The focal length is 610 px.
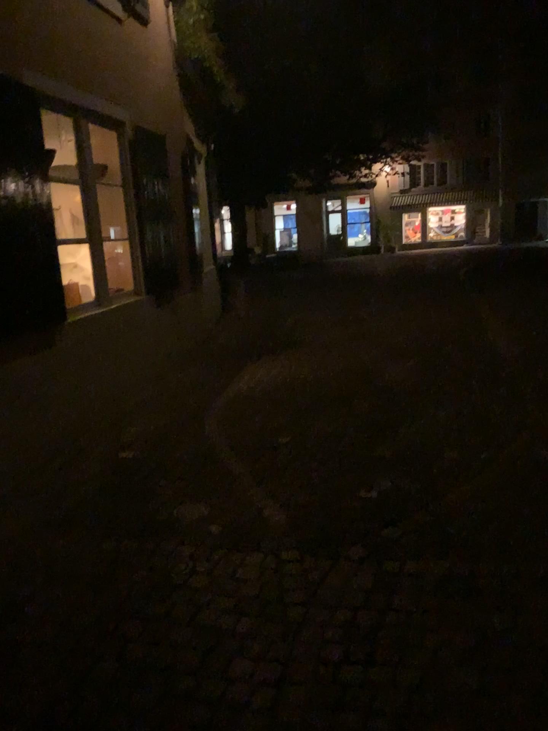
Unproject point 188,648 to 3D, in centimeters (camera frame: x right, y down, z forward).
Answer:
(-30, 103, 216)

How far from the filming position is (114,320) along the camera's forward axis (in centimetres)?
484

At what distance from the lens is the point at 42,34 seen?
12.7 ft

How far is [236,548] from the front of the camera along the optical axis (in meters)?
2.78

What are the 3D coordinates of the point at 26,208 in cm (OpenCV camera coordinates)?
(-145, -87, 358)

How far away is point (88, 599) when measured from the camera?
245 cm

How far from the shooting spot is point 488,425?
4035 millimetres

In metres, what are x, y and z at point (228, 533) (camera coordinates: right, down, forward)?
(-0.21, 0.84, 2.91)

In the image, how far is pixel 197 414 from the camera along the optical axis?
464 cm

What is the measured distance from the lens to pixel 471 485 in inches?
126

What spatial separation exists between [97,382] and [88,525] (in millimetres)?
1693

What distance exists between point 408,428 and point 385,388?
2.95 ft

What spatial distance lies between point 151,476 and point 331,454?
1098mm

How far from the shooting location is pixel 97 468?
371 cm

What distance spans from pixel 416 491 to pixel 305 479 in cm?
62

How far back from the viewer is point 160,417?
4570 mm
